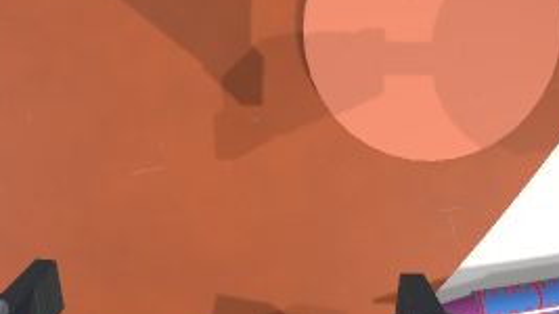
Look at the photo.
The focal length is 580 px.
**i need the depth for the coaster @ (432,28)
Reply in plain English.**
Around 20.0 centimetres.

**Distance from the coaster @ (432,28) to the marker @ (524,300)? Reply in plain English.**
Looks like 12.2 centimetres.

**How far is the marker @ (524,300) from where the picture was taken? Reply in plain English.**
23.0 centimetres from the camera.

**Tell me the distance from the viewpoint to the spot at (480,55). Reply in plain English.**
It's roughly 20.4 centimetres from the lens.

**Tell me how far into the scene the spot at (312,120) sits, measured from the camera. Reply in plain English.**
The spot at (312,120) sits about 21.6 centimetres away.

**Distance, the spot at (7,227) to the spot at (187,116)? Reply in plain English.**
Just about 9.6 centimetres.

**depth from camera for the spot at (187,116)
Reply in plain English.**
It's about 21.5 centimetres away.

